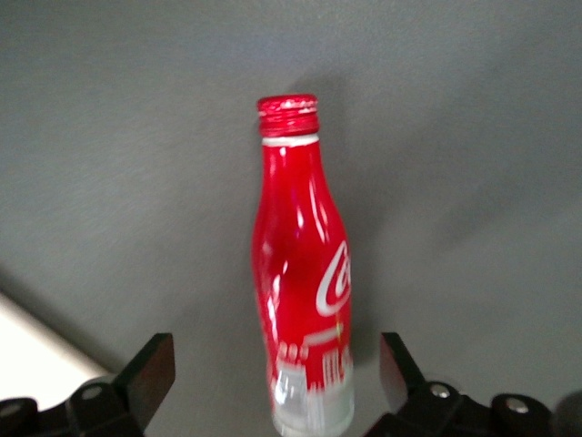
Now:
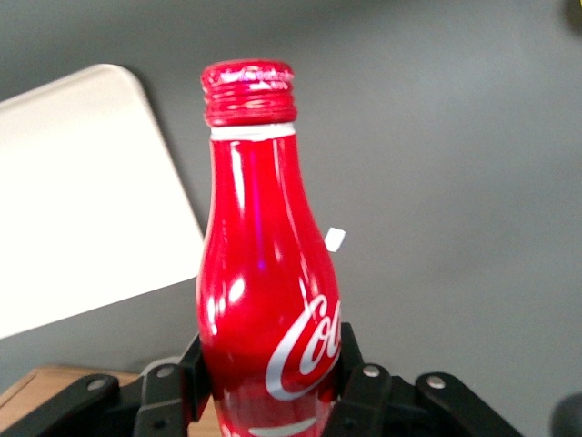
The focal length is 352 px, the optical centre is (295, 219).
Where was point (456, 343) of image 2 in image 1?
out of view
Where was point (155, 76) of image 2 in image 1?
out of view
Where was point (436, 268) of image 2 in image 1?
[540, 249]
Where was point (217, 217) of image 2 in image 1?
moved
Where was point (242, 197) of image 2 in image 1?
moved
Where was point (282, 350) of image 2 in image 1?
moved
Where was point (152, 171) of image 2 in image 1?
out of view
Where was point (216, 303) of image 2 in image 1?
moved
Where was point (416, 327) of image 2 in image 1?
[538, 365]
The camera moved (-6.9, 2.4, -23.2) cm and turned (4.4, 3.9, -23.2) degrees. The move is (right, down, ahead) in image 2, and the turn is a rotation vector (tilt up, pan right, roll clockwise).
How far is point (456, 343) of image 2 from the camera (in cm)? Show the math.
Same point in image 1: out of view, so can't triangulate
Estimated depth: about 46.6 cm
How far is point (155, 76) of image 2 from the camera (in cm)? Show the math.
Same point in image 1: out of view, so can't triangulate
Estimated depth: about 39.8 cm
